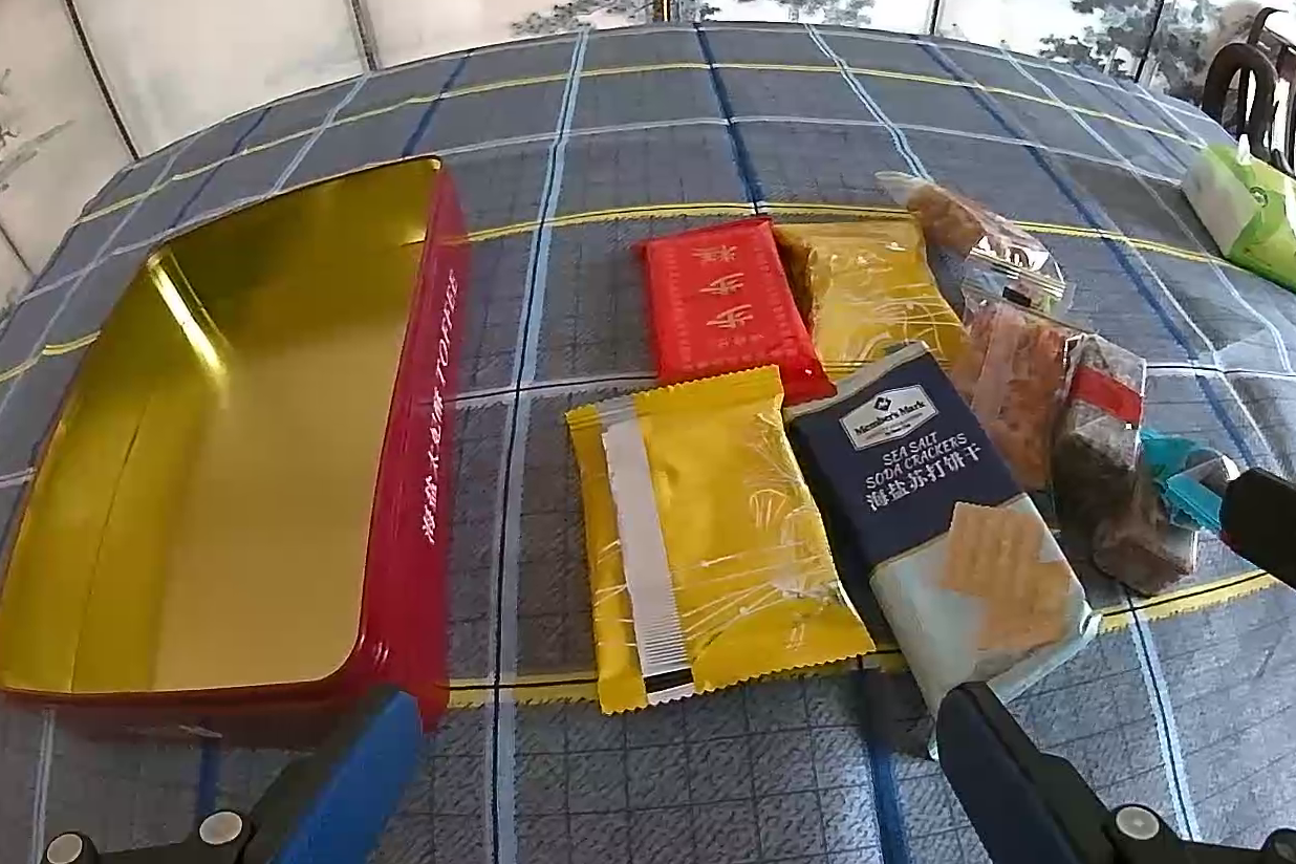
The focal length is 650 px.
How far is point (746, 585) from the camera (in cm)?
17.2
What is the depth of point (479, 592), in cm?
19.0
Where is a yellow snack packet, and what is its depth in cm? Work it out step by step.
Location: (715, 585)
Endpoints: (588, 562), (817, 509)
Span in the image = √((817 − 588)² + (562 − 509)²) = 235 px
Physical span ≈ 6.7 cm
Depth = focal length × physical span ÷ span in the image = 650 × 6.7 ÷ 235 = 18.5 cm
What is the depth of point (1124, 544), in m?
0.174
